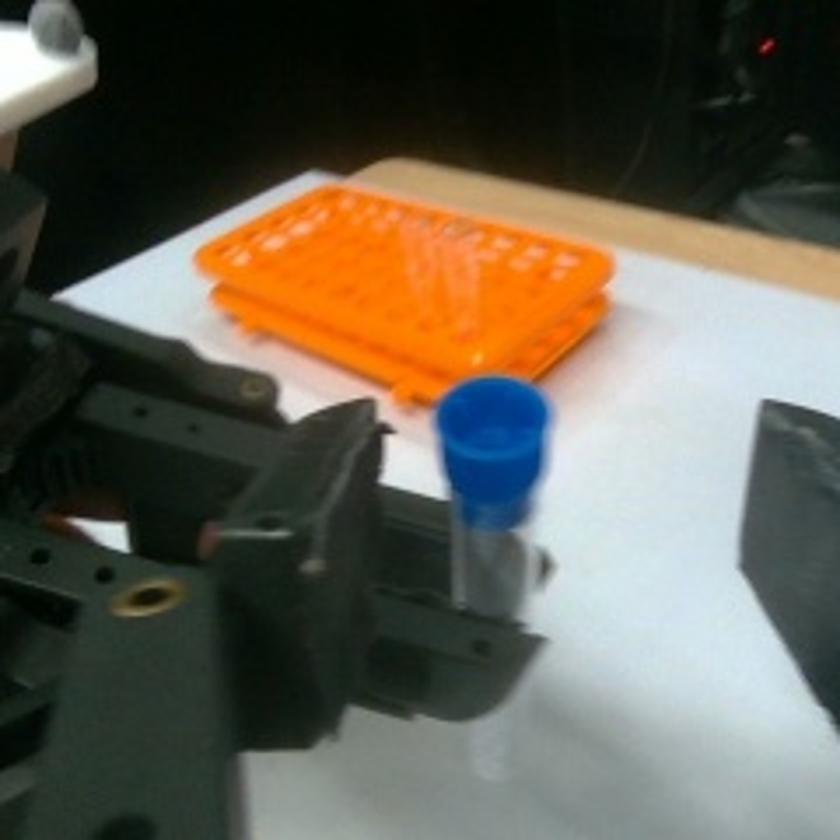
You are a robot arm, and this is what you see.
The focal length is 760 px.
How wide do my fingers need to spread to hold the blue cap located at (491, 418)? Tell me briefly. 14 millimetres
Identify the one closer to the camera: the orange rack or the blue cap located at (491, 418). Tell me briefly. Going with the blue cap.
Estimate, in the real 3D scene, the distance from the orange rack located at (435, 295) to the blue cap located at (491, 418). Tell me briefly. Somewhere around 265 millimetres.
